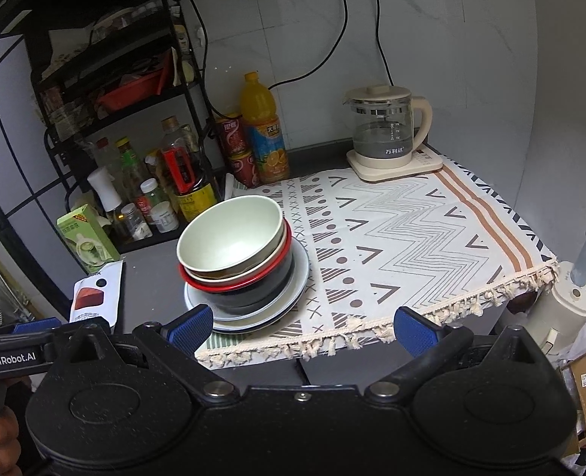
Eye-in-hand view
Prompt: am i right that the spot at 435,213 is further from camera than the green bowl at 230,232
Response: yes

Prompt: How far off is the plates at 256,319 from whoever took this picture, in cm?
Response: 35.1 cm

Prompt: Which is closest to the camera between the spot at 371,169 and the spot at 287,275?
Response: the spot at 287,275

